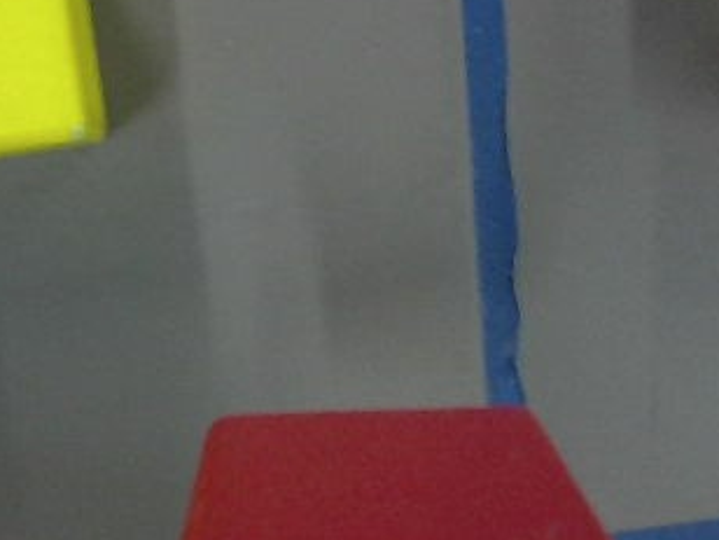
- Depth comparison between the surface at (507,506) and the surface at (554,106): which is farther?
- the surface at (554,106)
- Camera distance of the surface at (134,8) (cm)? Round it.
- approx. 23 centimeters
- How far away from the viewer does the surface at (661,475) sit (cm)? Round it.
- approx. 26 centimeters
